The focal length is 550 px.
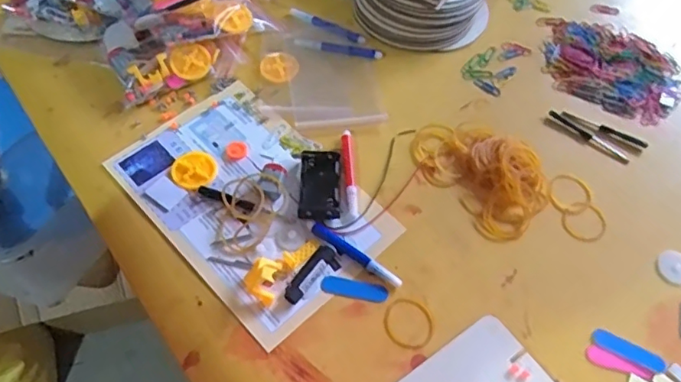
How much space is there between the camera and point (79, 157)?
1.515 feet

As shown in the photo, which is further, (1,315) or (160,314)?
(1,315)

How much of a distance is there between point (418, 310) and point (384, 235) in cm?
6.3

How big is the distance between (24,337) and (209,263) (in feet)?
2.418

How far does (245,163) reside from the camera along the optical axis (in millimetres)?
451

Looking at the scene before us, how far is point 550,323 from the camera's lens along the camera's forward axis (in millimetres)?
389

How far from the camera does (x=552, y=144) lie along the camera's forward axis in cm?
47.3

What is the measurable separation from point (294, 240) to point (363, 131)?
12.0 centimetres

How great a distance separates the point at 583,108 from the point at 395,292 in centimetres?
25.6

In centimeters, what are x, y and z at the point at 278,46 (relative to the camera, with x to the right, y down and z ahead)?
(-5.9, -13.6, 51.5)

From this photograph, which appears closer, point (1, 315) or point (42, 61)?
point (42, 61)

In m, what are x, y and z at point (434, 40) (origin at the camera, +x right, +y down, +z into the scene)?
(0.091, -0.146, 0.530)

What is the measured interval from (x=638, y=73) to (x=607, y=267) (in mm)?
213

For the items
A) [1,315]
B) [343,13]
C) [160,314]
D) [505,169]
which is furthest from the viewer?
[1,315]

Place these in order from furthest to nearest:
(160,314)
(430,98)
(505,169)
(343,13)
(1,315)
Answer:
(1,315)
(343,13)
(430,98)
(505,169)
(160,314)

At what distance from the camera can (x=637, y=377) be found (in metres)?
0.371

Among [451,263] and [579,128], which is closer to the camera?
[451,263]

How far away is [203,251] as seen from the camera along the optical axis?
1.332 ft

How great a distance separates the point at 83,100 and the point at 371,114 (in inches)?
9.81

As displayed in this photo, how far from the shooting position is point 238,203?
42.4 cm

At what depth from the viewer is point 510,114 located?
0.491 metres

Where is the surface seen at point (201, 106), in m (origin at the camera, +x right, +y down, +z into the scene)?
(-0.121, -0.074, 0.479)

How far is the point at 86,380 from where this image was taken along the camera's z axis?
1090 millimetres
